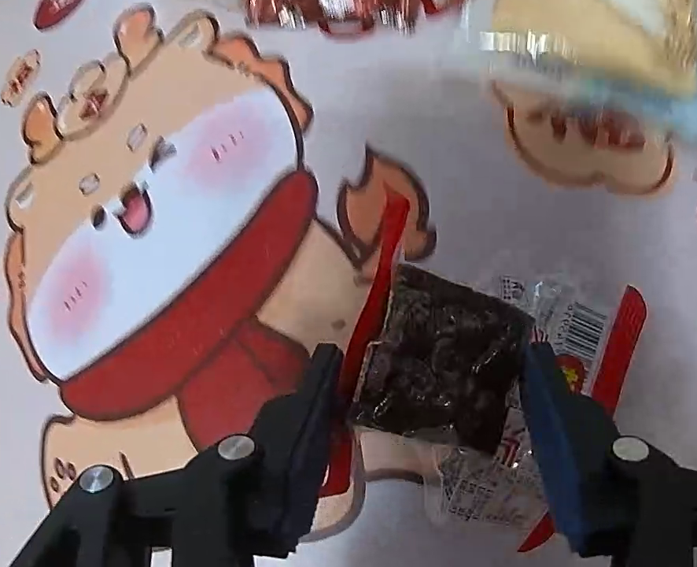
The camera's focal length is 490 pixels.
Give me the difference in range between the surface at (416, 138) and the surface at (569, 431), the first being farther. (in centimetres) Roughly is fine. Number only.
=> 9
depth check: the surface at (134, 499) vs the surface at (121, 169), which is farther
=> surface at (121, 169)
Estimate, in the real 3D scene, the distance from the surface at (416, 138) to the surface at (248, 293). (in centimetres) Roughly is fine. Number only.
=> 8
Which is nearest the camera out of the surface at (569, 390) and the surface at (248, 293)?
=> surface at (569, 390)
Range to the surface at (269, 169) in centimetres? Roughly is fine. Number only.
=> 18
